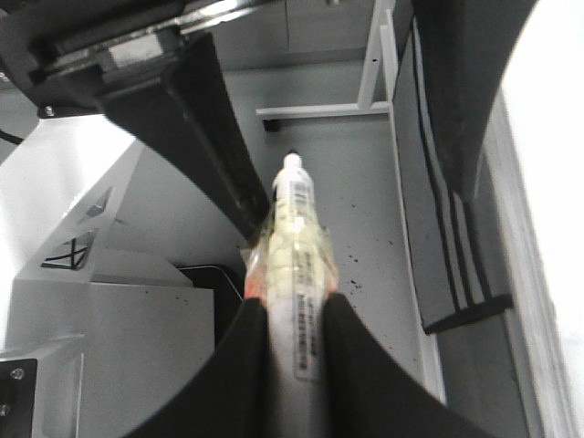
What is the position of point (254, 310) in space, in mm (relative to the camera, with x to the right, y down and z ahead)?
(-10, 24, 105)

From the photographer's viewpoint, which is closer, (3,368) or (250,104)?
(3,368)

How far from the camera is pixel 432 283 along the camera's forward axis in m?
0.558

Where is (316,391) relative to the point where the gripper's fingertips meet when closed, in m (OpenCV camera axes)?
(0.003, 0.004, -0.028)

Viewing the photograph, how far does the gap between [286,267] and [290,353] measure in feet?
0.090

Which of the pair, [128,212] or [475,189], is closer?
[475,189]

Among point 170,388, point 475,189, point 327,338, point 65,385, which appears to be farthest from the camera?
point 170,388

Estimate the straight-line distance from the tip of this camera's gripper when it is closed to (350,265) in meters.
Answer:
1.006

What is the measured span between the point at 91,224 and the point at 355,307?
2.369 ft

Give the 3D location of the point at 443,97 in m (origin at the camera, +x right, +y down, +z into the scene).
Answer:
(0.040, -0.030, 0.121)

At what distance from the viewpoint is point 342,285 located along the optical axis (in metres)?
1.095

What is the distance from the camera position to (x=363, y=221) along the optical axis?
1.147 metres

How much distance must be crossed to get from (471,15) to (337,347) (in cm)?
7.6

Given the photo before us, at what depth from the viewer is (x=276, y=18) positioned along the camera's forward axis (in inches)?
44.73

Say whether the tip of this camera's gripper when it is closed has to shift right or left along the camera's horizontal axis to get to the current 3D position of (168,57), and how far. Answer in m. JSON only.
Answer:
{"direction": "left", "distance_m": 0.030}

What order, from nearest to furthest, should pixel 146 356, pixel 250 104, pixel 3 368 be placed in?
1. pixel 3 368
2. pixel 146 356
3. pixel 250 104

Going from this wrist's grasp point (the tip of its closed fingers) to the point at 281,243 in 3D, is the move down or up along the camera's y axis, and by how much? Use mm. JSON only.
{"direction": "up", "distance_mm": 22}

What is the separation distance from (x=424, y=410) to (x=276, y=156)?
1.182 metres

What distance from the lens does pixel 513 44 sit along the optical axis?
0.104 meters

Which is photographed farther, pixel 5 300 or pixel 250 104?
pixel 250 104

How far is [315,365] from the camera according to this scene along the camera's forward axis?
3.67 inches

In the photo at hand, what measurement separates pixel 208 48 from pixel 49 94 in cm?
35.3

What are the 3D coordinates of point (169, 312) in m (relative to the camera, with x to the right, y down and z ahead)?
(-0.201, 0.164, 0.713)

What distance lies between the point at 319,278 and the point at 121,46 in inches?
2.92

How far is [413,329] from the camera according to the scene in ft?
3.418

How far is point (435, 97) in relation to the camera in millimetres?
128

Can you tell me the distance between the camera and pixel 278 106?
128.3 centimetres
